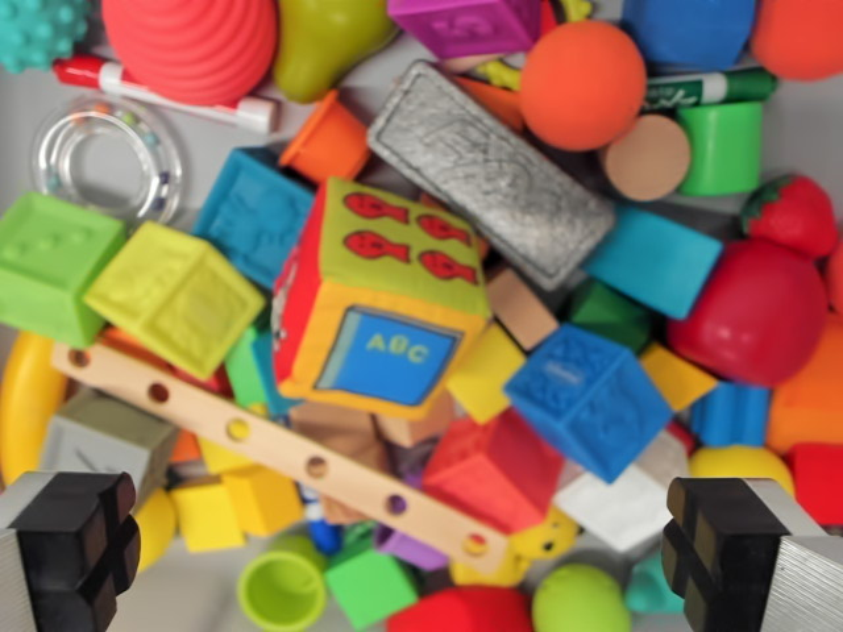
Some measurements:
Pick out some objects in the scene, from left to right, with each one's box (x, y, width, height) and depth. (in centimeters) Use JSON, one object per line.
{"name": "green rubber block", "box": [0, 192, 125, 156], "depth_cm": 35.5}
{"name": "wooden strip with holes", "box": [53, 344, 454, 229], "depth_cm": 37.5}
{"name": "yellow rubber block", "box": [171, 477, 75, 76], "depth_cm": 42.5}
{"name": "blue rubber block", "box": [192, 147, 121, 143], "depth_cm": 34.7}
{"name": "yellow rubber block", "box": [221, 465, 83, 71], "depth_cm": 40.5}
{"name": "green toy cup", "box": [237, 536, 90, 96], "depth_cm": 45.2}
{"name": "green rubber block", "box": [325, 537, 93, 94], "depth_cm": 41.8}
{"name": "red marker", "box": [344, 230, 66, 33], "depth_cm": 28.1}
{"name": "red marker", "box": [344, 192, 64, 32], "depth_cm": 29.8}
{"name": "silver metallic block", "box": [369, 62, 245, 229], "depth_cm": 33.0}
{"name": "red marker", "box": [416, 215, 56, 31], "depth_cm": 31.0}
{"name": "red marker", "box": [419, 251, 59, 33], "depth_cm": 29.1}
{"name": "blue rubber block", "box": [504, 324, 168, 159], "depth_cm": 32.7}
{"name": "orange ball", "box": [520, 21, 127, 130], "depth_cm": 30.4}
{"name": "green rubber block", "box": [568, 279, 84, 75], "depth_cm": 36.8}
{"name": "blue rubber block", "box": [584, 207, 139, 113], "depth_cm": 35.4}
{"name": "blue rubber block", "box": [622, 0, 134, 71], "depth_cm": 33.0}
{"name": "yellow rubber block", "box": [639, 344, 79, 68], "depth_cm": 37.6}
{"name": "green toy cup", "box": [677, 101, 86, 95], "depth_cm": 34.8}
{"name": "blue rubber block", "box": [690, 382, 82, 64], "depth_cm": 38.5}

